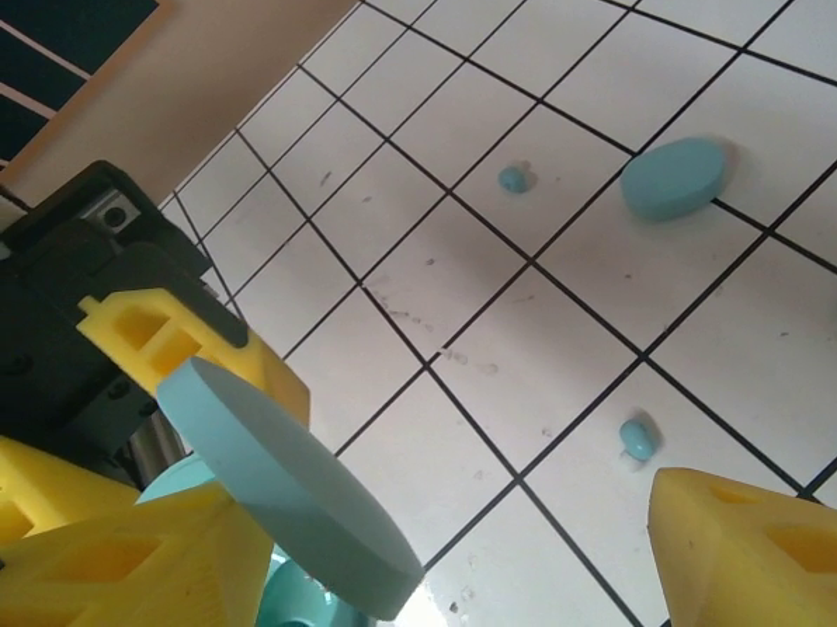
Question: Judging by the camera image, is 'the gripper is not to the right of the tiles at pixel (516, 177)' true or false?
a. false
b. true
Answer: b

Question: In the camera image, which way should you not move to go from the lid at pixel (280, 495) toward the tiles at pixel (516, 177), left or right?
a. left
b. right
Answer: a

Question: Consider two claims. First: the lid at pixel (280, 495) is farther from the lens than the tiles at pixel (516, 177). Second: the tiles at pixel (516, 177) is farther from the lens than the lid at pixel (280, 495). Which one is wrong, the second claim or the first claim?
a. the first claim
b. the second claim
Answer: a

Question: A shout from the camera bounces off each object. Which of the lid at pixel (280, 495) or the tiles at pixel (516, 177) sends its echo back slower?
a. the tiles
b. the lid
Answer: a

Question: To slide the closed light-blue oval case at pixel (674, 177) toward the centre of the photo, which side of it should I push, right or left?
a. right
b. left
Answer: a

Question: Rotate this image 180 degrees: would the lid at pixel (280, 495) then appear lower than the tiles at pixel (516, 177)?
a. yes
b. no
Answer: b

